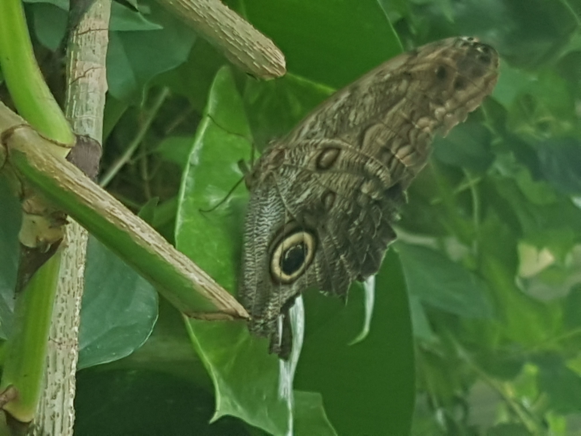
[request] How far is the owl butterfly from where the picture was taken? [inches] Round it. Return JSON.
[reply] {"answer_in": 10}
